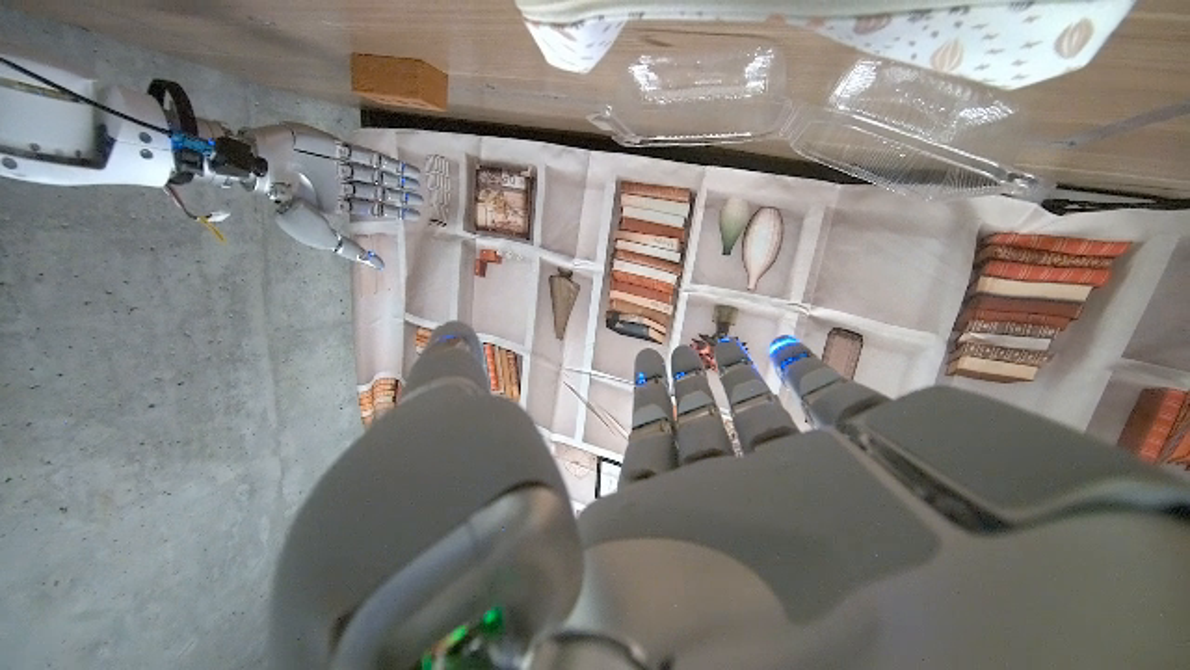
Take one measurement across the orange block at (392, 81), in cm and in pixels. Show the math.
Real size: about 11.5 cm
Edge pixels: (350, 77), (449, 88)
Size in the image = sqrt((449 - 350)^2 + (88 - 77)^2) = 100 px
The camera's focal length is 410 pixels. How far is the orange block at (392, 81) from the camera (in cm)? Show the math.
Depth = focal length * real size / size in the image = 410 * 11.5 / 100 = 47.1 cm
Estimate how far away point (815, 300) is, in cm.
67.8
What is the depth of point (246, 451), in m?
1.015
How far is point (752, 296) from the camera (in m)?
0.701
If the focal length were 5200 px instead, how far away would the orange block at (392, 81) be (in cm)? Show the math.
Depth = focal length * real size / size in the image = 5200 * 11.5 / 100 = 598.0 cm
